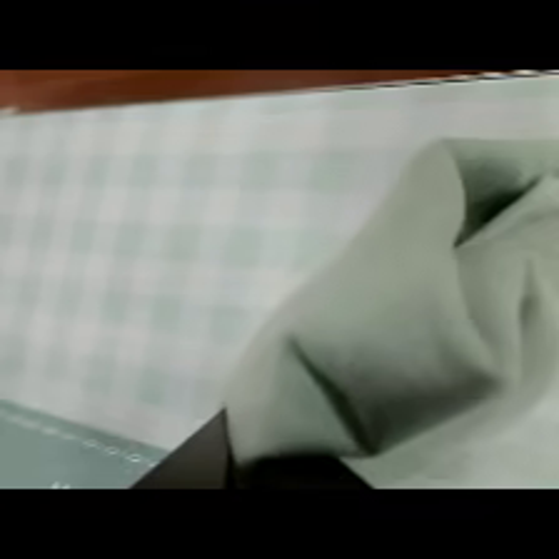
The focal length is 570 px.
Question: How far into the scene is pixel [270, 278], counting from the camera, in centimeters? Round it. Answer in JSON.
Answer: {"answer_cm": 57}

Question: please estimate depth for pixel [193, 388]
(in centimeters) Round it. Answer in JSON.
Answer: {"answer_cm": 60}

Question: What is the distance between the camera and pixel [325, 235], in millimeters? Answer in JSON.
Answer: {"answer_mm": 538}

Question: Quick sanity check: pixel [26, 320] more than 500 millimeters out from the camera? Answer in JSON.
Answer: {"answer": true}

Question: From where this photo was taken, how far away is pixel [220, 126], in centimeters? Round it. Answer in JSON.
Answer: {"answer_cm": 62}

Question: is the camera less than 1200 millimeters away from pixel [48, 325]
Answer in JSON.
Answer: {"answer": true}

